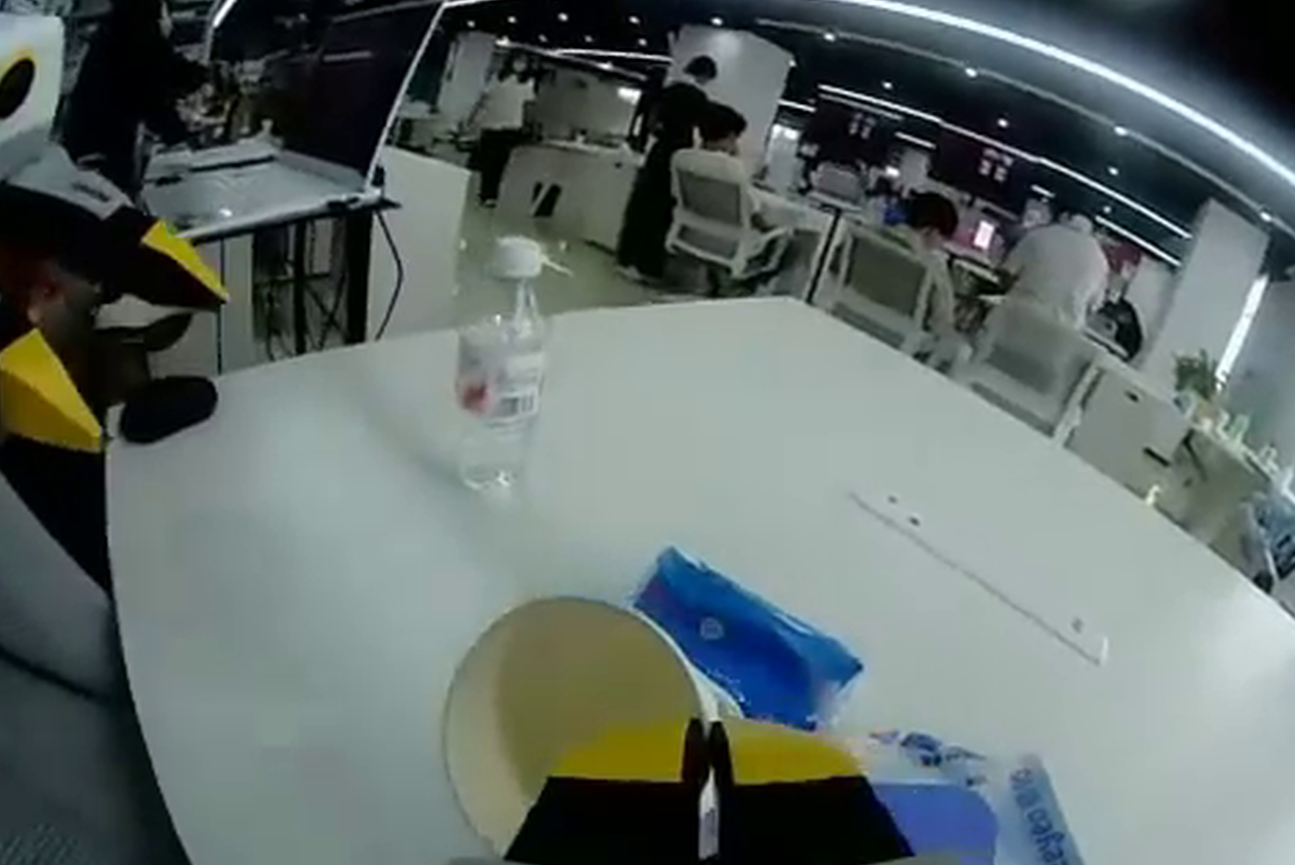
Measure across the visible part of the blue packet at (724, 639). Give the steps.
Physical span: about 12.7 cm
Endpoints: (641, 591), (835, 703)
Span in the image = sqrt((835 - 641)^2 + (703 - 591)^2) = 224 px
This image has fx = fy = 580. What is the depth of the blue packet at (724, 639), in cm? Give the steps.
Depth = focal length * physical span / span in the image = 580 * 12.7 / 224 = 32.9 cm
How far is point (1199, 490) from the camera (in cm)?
269.2
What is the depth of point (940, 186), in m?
2.817
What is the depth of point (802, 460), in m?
0.582
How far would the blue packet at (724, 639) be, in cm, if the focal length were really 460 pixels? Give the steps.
Depth = focal length * physical span / span in the image = 460 * 12.7 / 224 = 26.1 cm
